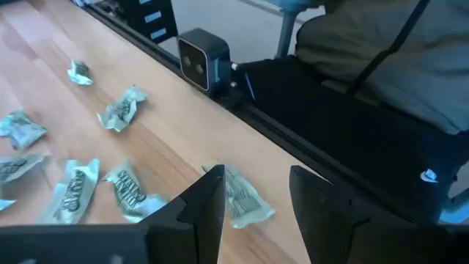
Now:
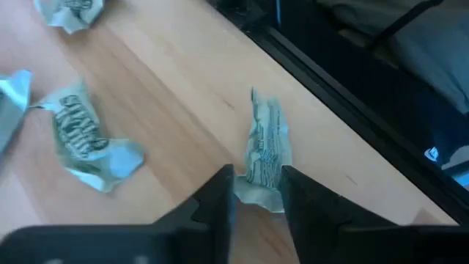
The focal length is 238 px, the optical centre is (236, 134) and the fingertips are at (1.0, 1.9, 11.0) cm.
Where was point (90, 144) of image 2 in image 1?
[135, 199]
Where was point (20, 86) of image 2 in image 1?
[93, 168]
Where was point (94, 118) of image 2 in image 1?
[136, 182]
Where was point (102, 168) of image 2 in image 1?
[142, 213]
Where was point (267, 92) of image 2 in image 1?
[247, 153]
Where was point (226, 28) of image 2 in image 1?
[216, 110]
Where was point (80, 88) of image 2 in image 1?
[127, 165]
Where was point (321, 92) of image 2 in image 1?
[292, 149]
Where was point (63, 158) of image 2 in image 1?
[121, 208]
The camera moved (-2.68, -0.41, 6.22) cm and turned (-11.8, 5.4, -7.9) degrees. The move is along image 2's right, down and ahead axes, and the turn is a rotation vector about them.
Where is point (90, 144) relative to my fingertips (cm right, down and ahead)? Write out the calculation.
In image 1: (135, 199)
Lens distortion: small
Without the rotation = (135, 199) rotated by (11.8, -5.4, 7.9) degrees = (106, 134)
Parallax in x = 106 − 90 = 16 px
Pixels from centre = 106 − 236 = -130 px
Depth = (focal length × move right − pixels from centre × move ahead) ÷ parallax = (238 × (-2.68) − (-130) × 6.22) ÷ 16 = (-637.84 − (-808.6)) ÷ 16 = 170.76 ÷ 16 = 10.7 cm
Right of the camera = (x − centre x) × depth ÷ focal length = (90 − 236) × 10.7 ÷ 238 = -6.6 cm
Down from the camera = (y − centre y) × depth ÷ focal length = (144 − 134) × 10.7 ÷ 238 = 0.4 cm
From the fingertips = (right, down, depth) − fingertips = (-6.6, 0.4, 10.7) − (1.0, 1.9, 11.0) = (-7.6, -1.5, -0.3) cm
Would the fingertips close on that exact spot? no
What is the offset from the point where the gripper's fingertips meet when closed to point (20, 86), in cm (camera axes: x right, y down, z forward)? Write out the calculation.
In image 1: (93, 168)
Lens distortion: small
Without the rotation = (93, 168) rotated by (11.8, -5.4, 7.9) degrees = (60, 97)
Parallax in x = 60 − 20 = 40 px
Pixels from centre = 60 − 236 = -176 px
Depth = (focal length × move right − pixels from centre × move ahead) ÷ parallax = (238 × (-2.68) − (-176) × 6.22) ÷ 40 = (-637.84 − (-1094.72)) ÷ 40 = 456.88 ÷ 40 = 11.4 cm
Right of the camera = (x − centre x) × depth ÷ focal length = (20 − 236) × 11.4 ÷ 238 = -10.3 cm
Down from the camera = (y − centre y) × depth ÷ focal length = (86 − 134) × 11.4 ÷ 238 = -2.3 cm
From the fingertips = (right, down, depth) − fingertips = (-10.3, -2.3, 11.4) − (1.0, 1.9, 11.0) = (-11.3, -4.2, 0.4) cm
Would the fingertips close on that exact spot? no
